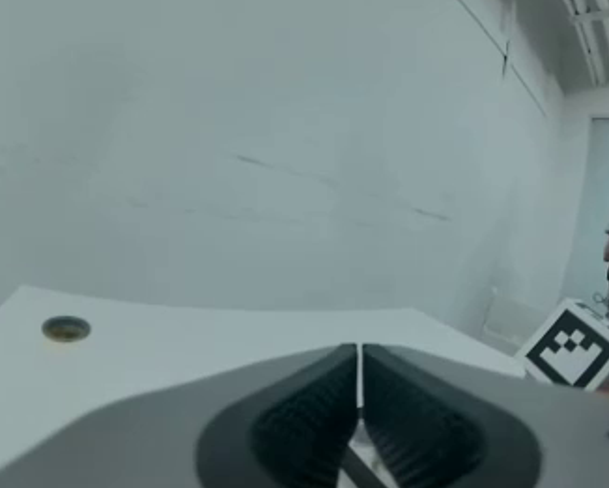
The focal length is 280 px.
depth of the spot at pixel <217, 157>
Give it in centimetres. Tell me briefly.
71.8 cm, roughly.

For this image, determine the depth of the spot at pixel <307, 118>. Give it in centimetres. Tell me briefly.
Around 79.5 cm.

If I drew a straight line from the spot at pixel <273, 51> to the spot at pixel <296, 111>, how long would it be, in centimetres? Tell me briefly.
Looks like 18.6 cm.

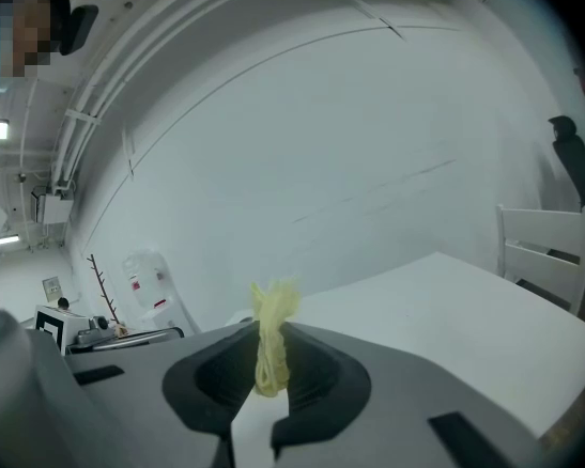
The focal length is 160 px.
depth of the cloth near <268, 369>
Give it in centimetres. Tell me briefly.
9.2 cm, roughly.

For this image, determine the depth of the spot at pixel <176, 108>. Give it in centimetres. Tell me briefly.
Around 93.8 cm.

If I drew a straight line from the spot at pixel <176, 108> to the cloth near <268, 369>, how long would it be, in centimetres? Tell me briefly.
Looks like 169.6 cm.

